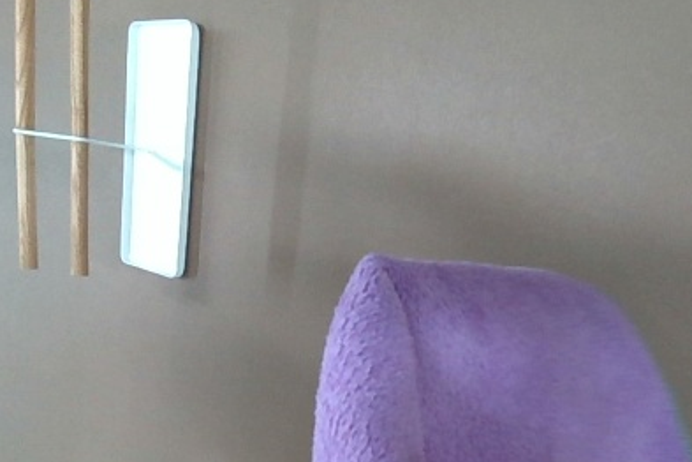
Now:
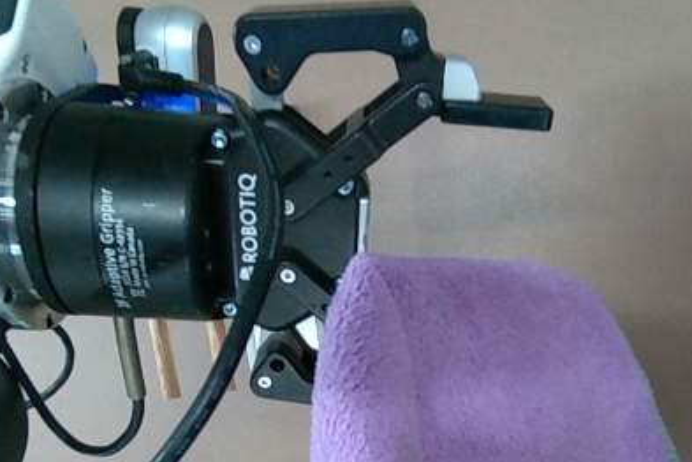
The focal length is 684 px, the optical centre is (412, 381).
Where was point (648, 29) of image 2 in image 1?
[474, 71]
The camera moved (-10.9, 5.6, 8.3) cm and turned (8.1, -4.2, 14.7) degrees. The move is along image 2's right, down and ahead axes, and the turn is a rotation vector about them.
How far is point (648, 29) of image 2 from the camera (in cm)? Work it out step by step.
In image 1: (474, 71)
Lens distortion: small
Without the rotation = (474, 71) rotated by (-8.1, 4.2, -14.7) degrees = (455, 168)
Shift in x = 455 - 648 = -193 px
Pixels from centre = 455 - 412 = 43 px
Depth = (focal length * move right - pixels from centre * move ahead) / shift = (684 * (-10.9) - 43 * 8.3) / (-193) = (-7455.6 - 356.9) / (-193) = -7812.5 / (-193) = 40.5 cm
